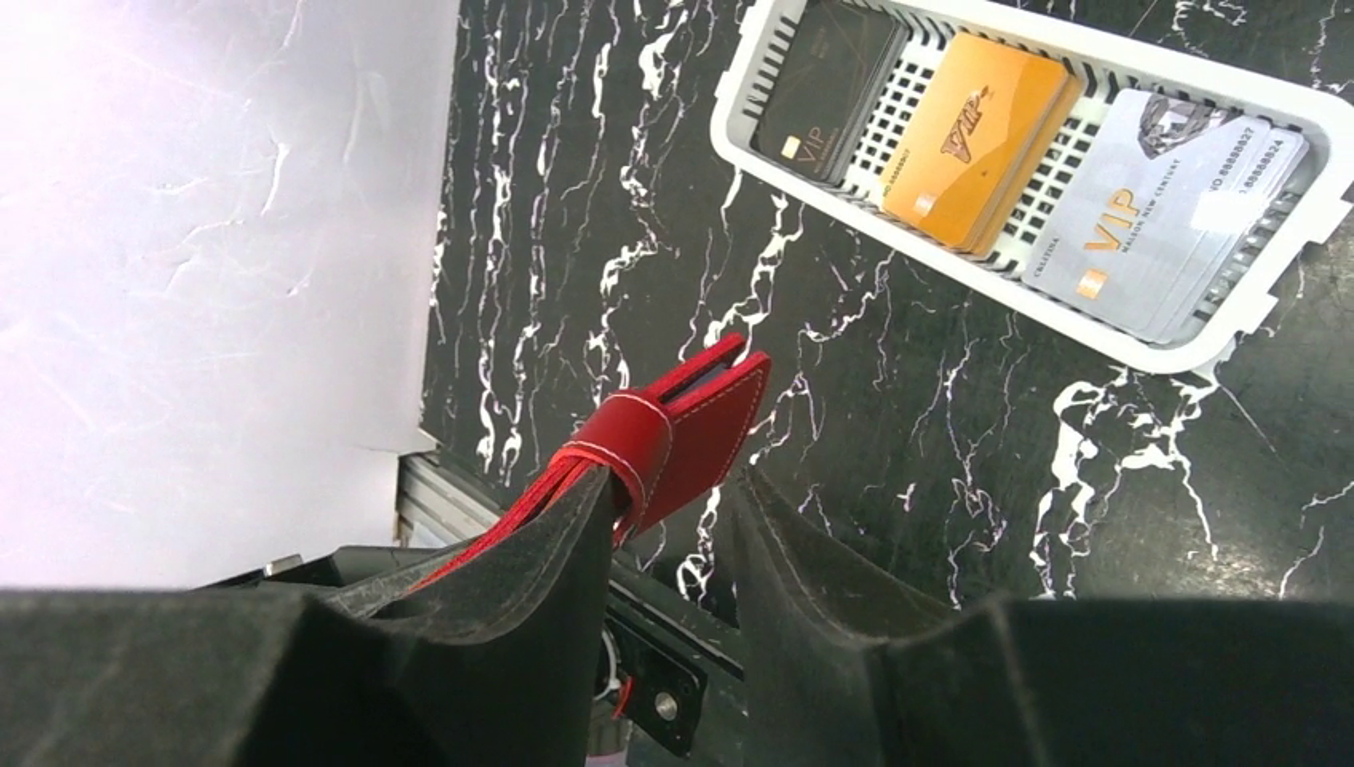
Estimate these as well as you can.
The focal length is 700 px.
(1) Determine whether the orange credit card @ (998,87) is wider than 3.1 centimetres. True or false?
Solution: true
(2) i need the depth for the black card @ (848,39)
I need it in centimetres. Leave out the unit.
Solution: 36.2
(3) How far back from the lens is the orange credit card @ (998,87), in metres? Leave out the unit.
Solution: 0.311
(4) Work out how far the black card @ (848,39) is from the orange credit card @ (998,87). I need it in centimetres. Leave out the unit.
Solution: 8.9
